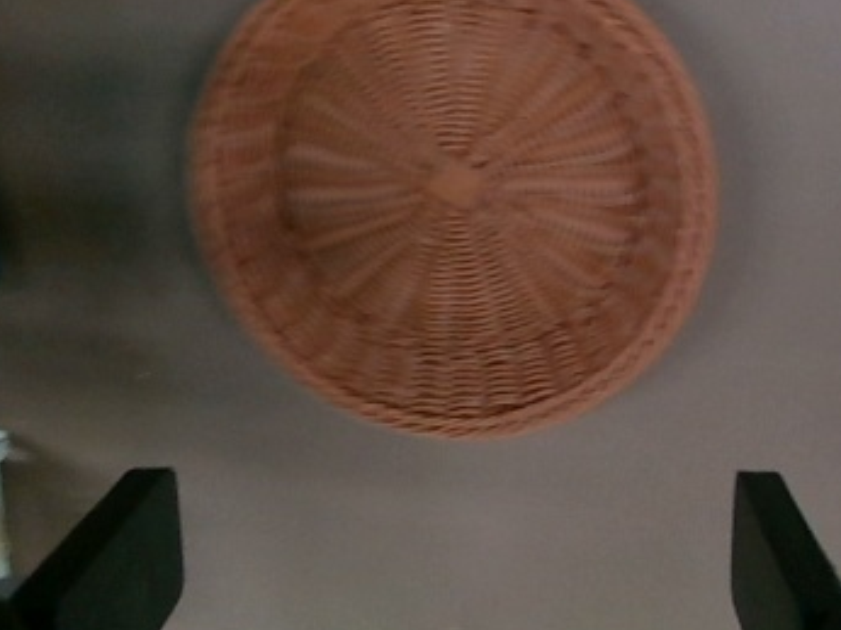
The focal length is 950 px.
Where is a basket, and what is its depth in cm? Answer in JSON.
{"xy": [455, 169], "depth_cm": 56.0}
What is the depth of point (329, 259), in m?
0.581
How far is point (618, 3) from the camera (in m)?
0.482
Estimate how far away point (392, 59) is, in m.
0.546
